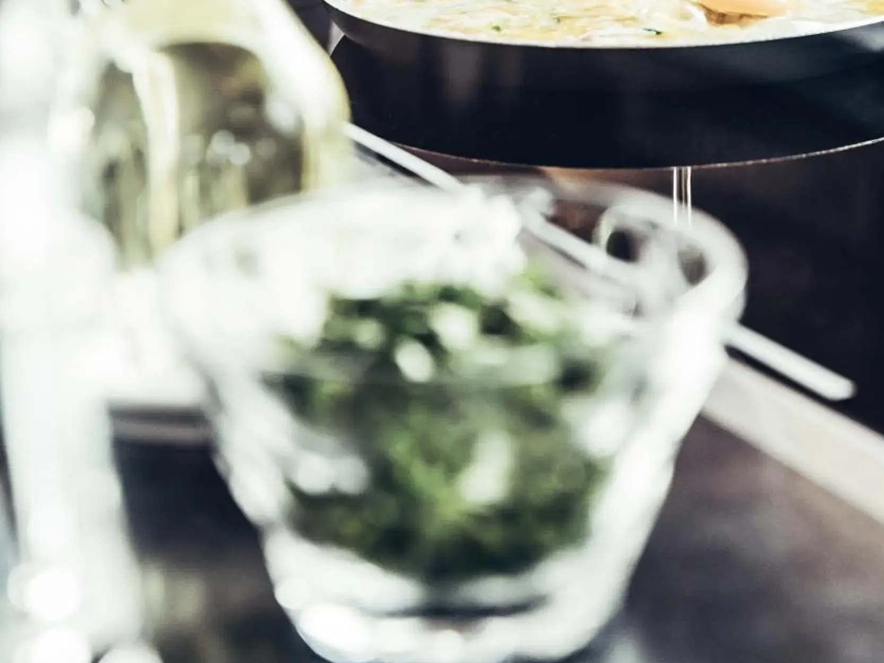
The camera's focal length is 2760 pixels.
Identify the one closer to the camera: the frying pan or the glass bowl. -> glass bowl
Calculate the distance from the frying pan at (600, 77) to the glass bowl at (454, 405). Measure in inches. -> 11.3
